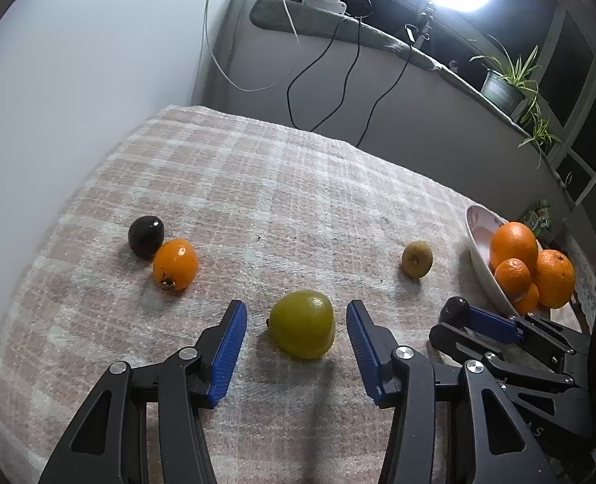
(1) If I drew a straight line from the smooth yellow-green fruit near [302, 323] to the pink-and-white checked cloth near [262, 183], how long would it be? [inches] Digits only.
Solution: 5.0
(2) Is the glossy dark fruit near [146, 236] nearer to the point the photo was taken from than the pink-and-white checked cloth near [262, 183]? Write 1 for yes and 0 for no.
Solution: 1
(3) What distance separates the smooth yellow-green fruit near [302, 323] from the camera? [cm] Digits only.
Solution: 10.6
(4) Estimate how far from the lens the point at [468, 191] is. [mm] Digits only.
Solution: 656
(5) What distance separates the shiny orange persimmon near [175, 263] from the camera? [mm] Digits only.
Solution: 111
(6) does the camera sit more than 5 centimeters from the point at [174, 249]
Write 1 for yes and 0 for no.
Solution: 1
